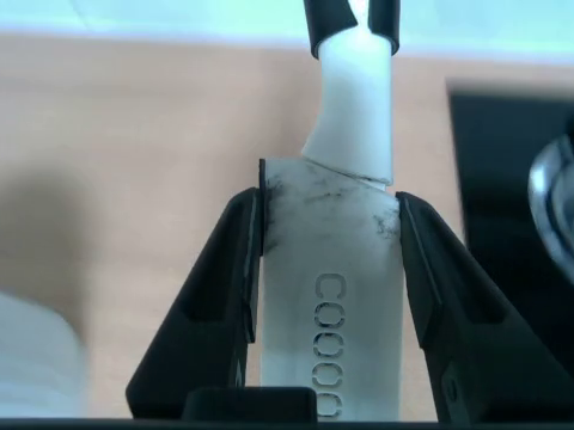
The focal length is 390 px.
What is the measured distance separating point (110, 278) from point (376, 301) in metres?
0.344

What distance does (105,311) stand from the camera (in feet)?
1.242

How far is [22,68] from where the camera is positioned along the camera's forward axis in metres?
0.571

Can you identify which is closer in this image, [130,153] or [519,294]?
[519,294]

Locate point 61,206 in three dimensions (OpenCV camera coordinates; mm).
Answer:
(-249, -10, 440)

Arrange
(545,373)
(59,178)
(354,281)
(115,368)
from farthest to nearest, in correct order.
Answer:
(59,178) > (115,368) > (354,281) > (545,373)

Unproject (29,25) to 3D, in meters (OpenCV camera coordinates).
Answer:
(-0.384, -0.283, 0.592)

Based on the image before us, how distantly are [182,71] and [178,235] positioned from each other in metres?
0.260

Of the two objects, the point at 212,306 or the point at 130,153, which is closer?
the point at 212,306

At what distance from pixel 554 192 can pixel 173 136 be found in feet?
1.446

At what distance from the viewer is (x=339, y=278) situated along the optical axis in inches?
4.59

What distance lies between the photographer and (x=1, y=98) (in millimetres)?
541

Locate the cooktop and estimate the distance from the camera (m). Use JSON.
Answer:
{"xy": [494, 157], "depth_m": 0.454}

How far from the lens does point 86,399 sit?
1.104 feet

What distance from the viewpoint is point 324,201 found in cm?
11.8

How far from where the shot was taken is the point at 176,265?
0.399 m

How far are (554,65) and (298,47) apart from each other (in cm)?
35.7

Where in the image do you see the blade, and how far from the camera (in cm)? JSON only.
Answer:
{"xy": [333, 300], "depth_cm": 11.6}

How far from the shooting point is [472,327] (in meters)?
0.076
